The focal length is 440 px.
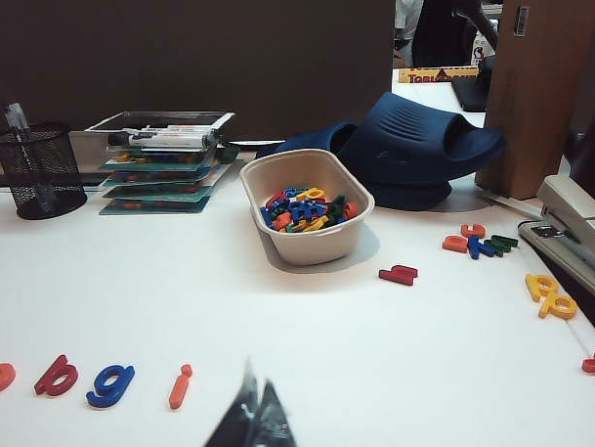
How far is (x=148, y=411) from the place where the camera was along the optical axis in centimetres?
29.0

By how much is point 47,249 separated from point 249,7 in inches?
16.27

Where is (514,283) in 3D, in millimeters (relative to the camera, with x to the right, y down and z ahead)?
(189, 52, 388)

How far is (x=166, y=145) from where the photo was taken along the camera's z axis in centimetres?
58.3

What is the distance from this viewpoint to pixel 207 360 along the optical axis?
32.7 centimetres

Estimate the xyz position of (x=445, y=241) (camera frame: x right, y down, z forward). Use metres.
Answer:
(0.149, 0.018, 0.447)

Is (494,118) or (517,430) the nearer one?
(517,430)

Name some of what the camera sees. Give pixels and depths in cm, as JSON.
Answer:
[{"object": "table", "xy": [394, 377], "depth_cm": 30.3}, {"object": "dark blue looped letter", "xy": [108, 385], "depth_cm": 30.4}, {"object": "orange bar", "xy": [179, 387], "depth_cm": 30.1}, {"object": "red looped letter", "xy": [55, 375], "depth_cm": 31.8}]

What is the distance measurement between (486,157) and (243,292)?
294 millimetres

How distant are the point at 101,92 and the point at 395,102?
46.3 cm

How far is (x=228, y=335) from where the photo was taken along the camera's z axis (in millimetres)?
348

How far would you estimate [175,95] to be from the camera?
2.272 ft

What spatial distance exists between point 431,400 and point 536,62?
36.4cm

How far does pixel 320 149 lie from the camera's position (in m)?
0.551

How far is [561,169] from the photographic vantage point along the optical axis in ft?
1.874

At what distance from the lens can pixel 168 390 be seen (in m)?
0.304

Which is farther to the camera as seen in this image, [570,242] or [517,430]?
[570,242]
